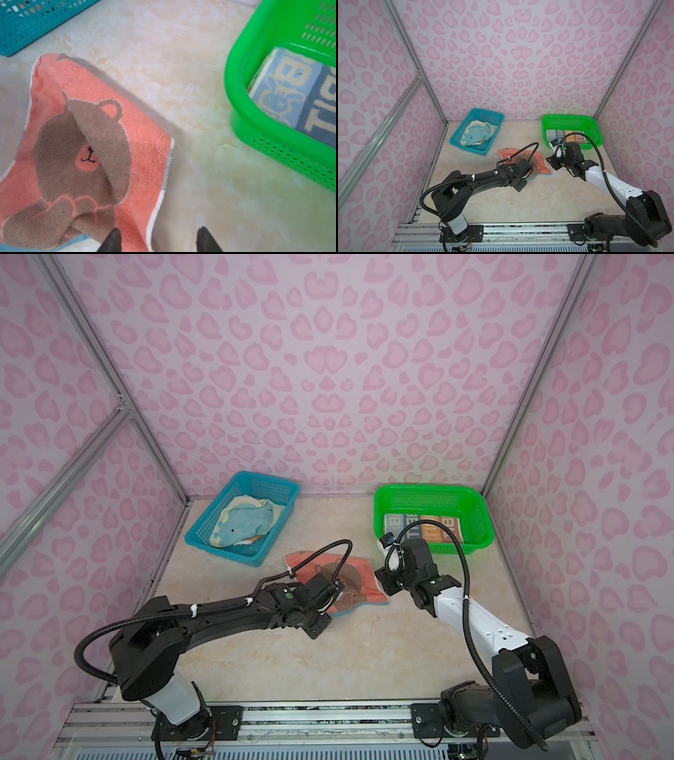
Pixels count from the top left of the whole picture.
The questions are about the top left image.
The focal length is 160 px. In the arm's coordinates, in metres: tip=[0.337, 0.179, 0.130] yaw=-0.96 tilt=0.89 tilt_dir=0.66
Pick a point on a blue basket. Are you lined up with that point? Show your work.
Blue basket: at (7, 29)
Spot straight below the gripper: (160, 228)
Gap right in the image ≈ -0.255 m
Gap up in the image ≈ 0.287 m
Image right, in the arm's axes = (cos(yaw), sin(yaw)) = (cos(-0.96), sin(-0.96)) = (0.574, -0.819)
Image up, in the arm's axes = (-sin(yaw), cos(yaw)) = (0.819, 0.574)
Move = gap right · image right + gap up · image up = -0.255 · (0.574, -0.819) + 0.287 · (0.819, 0.574) = (0.089, 0.374) m
New position = tip + move = (0.337, 0.179) + (0.089, 0.374) = (0.426, 0.553) m
Distance to move = √(0.089² + 0.374²) = 0.384 m
Lined up (within 0.02 m)? 0.384 ≥ 0.02, so no
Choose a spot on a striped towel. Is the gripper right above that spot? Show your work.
Striped towel: at (319, 108)
Spot straight below the gripper: (160, 228)
Gap right in the image ≈ 0.211 m
Gap up in the image ≈ 0.133 m
Image right, in the arm's axes = (cos(yaw), sin(yaw)) = (cos(-0.96), sin(-0.96)) = (0.574, -0.819)
Image up, in the arm's axes = (-sin(yaw), cos(yaw)) = (0.819, 0.574)
Move = gap right · image right + gap up · image up = 0.211 · (0.574, -0.819) + 0.133 · (0.819, 0.574) = (0.230, -0.096) m
New position = tip + move = (0.337, 0.179) + (0.230, -0.096) = (0.567, 0.083) m
Distance to move = √(0.230² + (-0.096)²) = 0.249 m
Lined up (within 0.02 m)? 0.249 ≥ 0.02, so no
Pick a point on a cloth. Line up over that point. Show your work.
Cloth: at (86, 153)
Spot straight below the gripper: (160, 228)
Gap right in the image ≈ -0.096 m
Gap up in the image ≈ 0.084 m
Image right, in the arm's axes = (cos(yaw), sin(yaw)) = (cos(-0.96), sin(-0.96)) = (0.574, -0.819)
Image up, in the arm's axes = (-sin(yaw), cos(yaw)) = (0.819, 0.574)
Move = gap right · image right + gap up · image up = -0.096 · (0.574, -0.819) + 0.084 · (0.819, 0.574) = (0.014, 0.127) m
New position = tip + move = (0.337, 0.179) + (0.014, 0.127) = (0.351, 0.306) m
Distance to move = √(0.014² + 0.127²) = 0.128 m
Lined up to begin with (within 0.02 m)? 0.128 ≥ 0.02, so no
